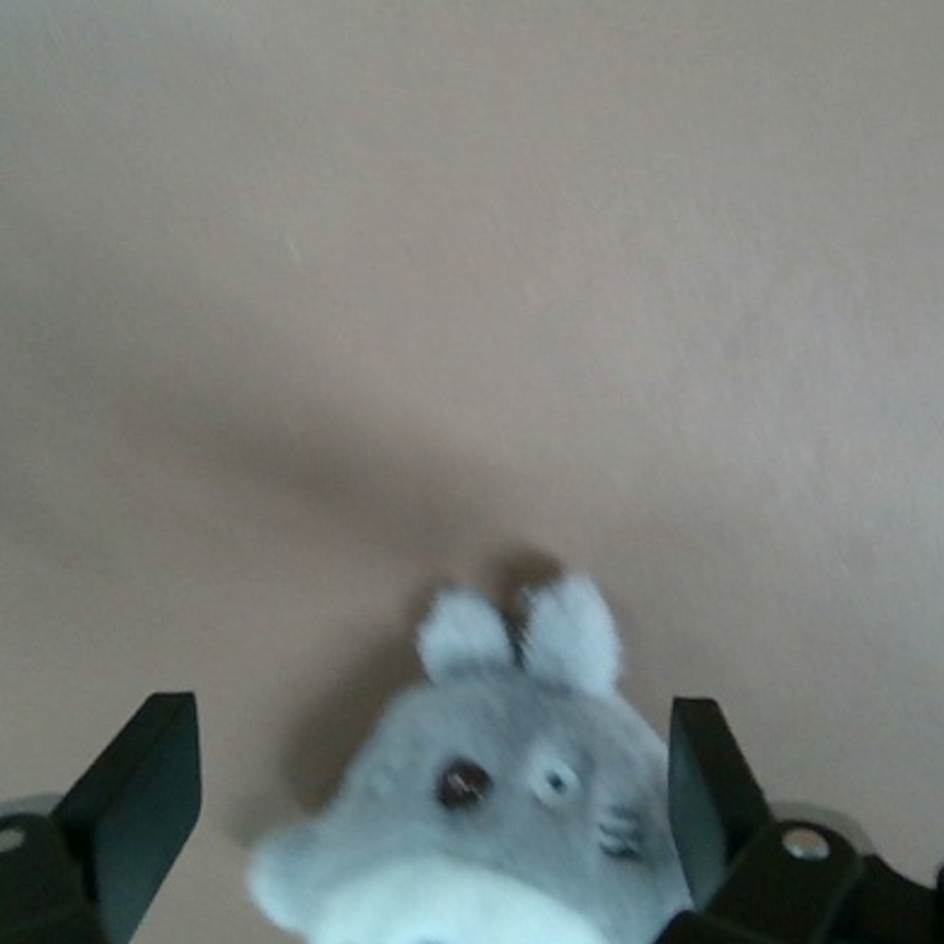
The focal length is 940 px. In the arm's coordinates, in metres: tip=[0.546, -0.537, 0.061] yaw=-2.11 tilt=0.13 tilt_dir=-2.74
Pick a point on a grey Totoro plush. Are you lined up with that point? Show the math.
Grey Totoro plush: at (478, 833)
Spot straight below the gripper: (422, 640)
Error right in the image ≈ 0.008 m
Error up in the image ≈ -0.019 m
Image right, in the arm's axes = (cos(yaw), sin(yaw)) = (cos(-2.11), sin(-2.11)) = (-0.513, -0.858)
Image up, in the arm's axes = (-sin(yaw), cos(yaw)) = (0.858, -0.513)
Move = error right × image right + error up × image up = 0.008 × (-0.513, -0.858) + (-0.019) × (0.858, -0.513) = (-0.020, 0.003) m
New position = tip + move = (0.546, -0.537) + (-0.020, 0.003) = (0.526, -0.534) m
Distance to move = √((-0.020)² + 0.003²) = 0.02022 m
Lined up (within 0.02 m)? 0.02022 ≥ 0.02, so no
